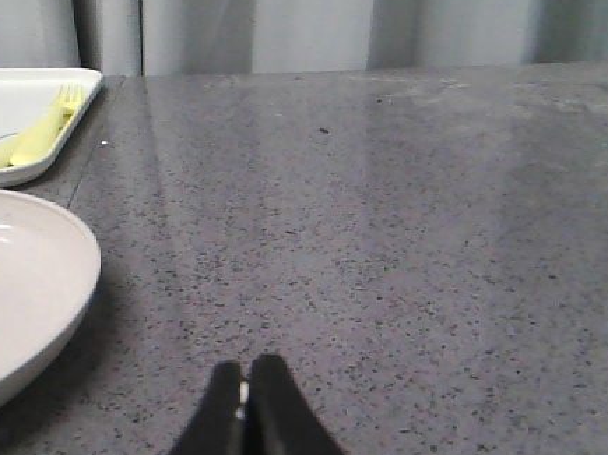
How far into the scene is the surface at 456,35, counting from the camera, in cm? Answer: About 72.7 centimeters.
How far into the scene is the yellow fork located at 32,134, counting from the camera, in cm? Answer: About 46.0 centimeters.
How far into the scene is the surface at 141,92, counting from the camera, in cm? Answer: About 61.8 centimeters.
How far into the scene is the surface at 323,91, counting from the camera, in cm? Answer: About 63.3 centimeters.
